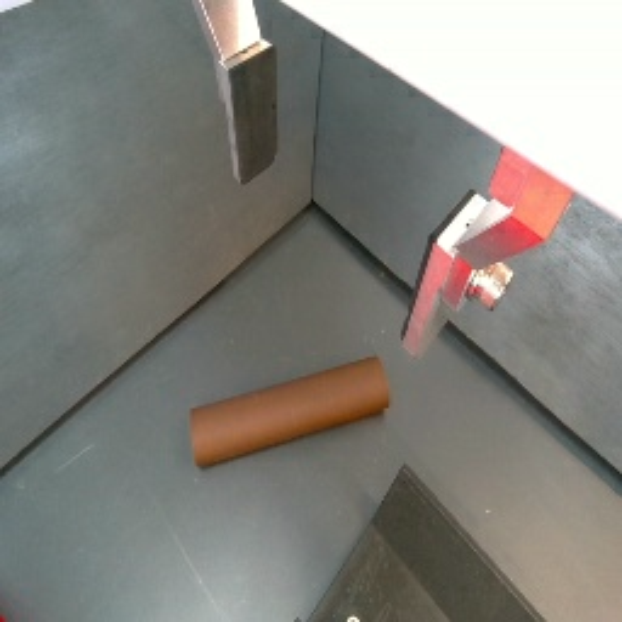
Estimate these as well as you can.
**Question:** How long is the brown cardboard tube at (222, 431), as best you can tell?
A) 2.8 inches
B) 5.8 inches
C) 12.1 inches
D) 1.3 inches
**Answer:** B

